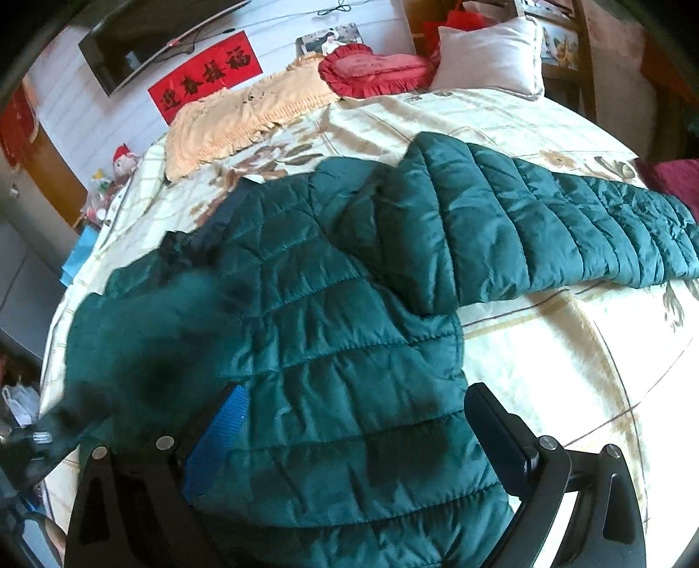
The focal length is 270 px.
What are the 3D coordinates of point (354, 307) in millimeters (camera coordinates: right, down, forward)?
(1, -2, 165)

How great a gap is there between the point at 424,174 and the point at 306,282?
11.4cm

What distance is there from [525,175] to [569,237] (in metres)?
0.093

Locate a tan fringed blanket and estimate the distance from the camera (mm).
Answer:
(245, 114), 660 mm

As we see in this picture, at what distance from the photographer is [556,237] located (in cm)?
12.5

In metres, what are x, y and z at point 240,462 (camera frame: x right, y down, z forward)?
(-0.066, 0.089, 0.131)

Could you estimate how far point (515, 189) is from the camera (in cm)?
15.6

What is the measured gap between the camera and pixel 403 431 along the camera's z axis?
0.398 feet

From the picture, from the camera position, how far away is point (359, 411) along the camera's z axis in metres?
0.132

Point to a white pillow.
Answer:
(494,55)

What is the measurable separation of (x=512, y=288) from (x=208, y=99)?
4.000ft

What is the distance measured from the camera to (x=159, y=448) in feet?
0.193

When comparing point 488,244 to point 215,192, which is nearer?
point 488,244

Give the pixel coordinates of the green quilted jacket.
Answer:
[332,306]

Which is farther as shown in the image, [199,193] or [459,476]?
[199,193]

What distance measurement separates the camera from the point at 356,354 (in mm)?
150

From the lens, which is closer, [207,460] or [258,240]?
[207,460]

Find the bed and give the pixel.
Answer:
(568,350)

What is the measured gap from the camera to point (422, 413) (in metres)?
0.124

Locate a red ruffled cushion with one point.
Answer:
(371, 72)

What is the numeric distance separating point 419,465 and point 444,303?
8.5 centimetres

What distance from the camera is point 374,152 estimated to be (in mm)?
300
